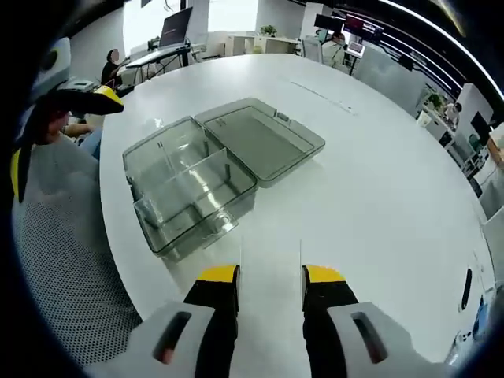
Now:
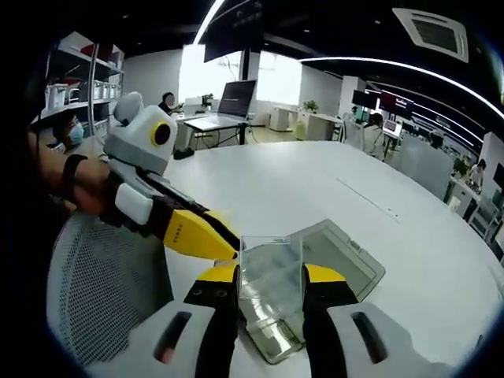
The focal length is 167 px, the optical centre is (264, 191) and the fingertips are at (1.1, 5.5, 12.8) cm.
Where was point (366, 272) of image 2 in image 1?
[298, 145]
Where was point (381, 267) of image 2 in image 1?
[318, 138]
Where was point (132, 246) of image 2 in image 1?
[69, 188]
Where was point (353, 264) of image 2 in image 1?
[282, 137]
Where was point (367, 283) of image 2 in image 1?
[298, 155]
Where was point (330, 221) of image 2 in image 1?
[256, 99]
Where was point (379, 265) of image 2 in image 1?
[316, 136]
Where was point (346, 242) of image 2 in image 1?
[272, 116]
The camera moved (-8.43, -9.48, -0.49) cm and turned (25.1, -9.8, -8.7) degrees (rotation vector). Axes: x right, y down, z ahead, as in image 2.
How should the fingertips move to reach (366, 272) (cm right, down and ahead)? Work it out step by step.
Same point in image 1: (298, 145)
Lens distortion: too large to triangulate
Estimated depth ≈ 21.9 cm
Right of the camera ≈ 17.2 cm
Down from the camera ≈ 13.6 cm
From the fingertips = (right, down, depth) − fingertips = (17.2, 13.6, 21.9) − (1.1, 5.5, 12.8) = (16.1, 8.1, 9.1) cm
Between the fingers? no
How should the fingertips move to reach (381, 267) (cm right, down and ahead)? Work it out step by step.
Same point in image 1: (318, 138)
Lens distortion: too large to triangulate
Estimated depth ≈ 21.4 cm
Right of the camera ≈ 20.2 cm
Down from the camera ≈ 13.1 cm
From the fingertips = (right, down, depth) − fingertips = (20.2, 13.1, 21.4) − (1.1, 5.5, 12.8) = (19.1, 7.6, 8.6) cm
Between the fingers? no
